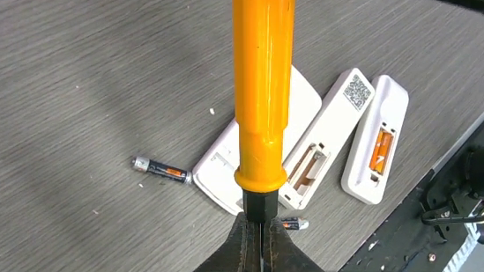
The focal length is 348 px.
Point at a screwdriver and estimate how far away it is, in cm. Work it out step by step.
Position in the image: (263, 71)
Edges: (234, 79), (290, 79)
Size in pixels = 290 - 234 = 56 px
True size ≈ 1.7 cm
Depth = focal length * true size / size in pixels = 348 * 1.7 / 56 = 10.6 cm
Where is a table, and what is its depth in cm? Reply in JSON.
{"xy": [74, 54], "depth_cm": 22.9}
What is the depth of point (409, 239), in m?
0.386
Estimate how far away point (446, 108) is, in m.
0.431
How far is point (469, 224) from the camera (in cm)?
44.3
